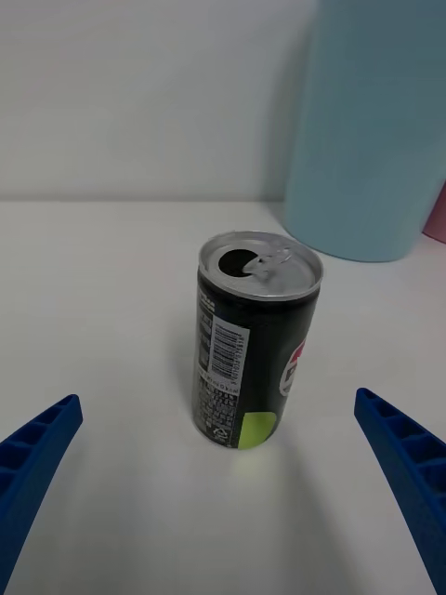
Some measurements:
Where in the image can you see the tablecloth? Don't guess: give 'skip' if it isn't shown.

skip

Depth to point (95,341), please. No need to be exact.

25 cm

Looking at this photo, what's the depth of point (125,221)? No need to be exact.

40 cm

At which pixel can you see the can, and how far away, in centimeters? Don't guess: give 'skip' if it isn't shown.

(250,343), 15 cm

